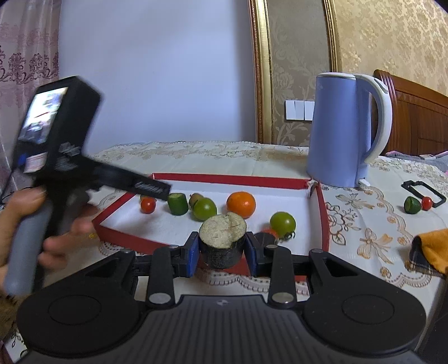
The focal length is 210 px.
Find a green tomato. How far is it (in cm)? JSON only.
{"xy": [282, 223], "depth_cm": 25.1}
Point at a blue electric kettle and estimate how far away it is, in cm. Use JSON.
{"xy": [341, 153], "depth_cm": 35.7}
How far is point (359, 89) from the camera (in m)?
0.297
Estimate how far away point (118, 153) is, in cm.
74.1
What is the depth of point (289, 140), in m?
0.911
